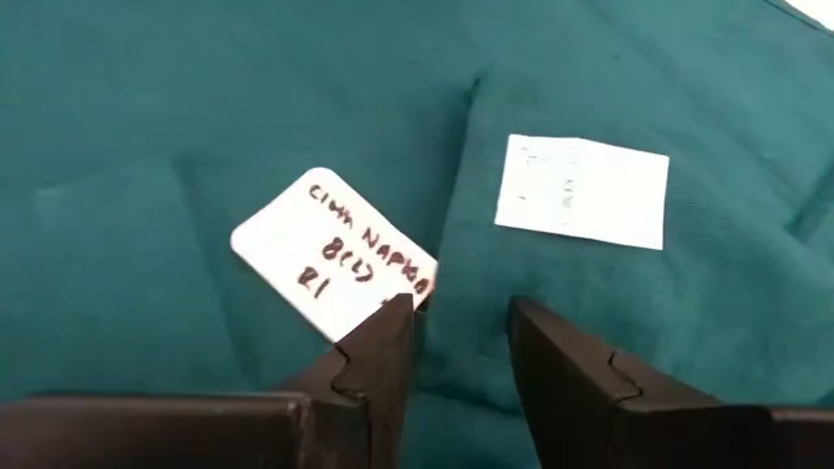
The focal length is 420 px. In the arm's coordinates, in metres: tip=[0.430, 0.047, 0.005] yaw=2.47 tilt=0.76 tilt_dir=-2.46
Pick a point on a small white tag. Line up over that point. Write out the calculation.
Small white tag: pixel (583, 186)
Spot straight below the gripper: (459, 312)
Gap right in the picture: about 0.031 m
Gap up in the picture: about 0.031 m
Picture right, in the arm's axes = (cos(yaw), sin(yaw)) = (cos(2.47), sin(2.47)) = (-0.783, 0.622)
Picture up, in the arm's axes = (-sin(yaw), cos(yaw)) = (-0.622, -0.783)
Move = gap right * picture right + gap up * picture up = 0.031 * (-0.783, 0.622) + 0.031 * (-0.622, -0.783) = (-0.044, -0.005) m
New position = tip + move = (0.430, 0.047) + (-0.044, -0.005) = (0.386, 0.042) m
Distance to move = sqrt((-0.044)^2 + (-0.005)^2) = 0.044 m
Lined up before moving (within 0.02 m)? 0.044 >= 0.02, so no
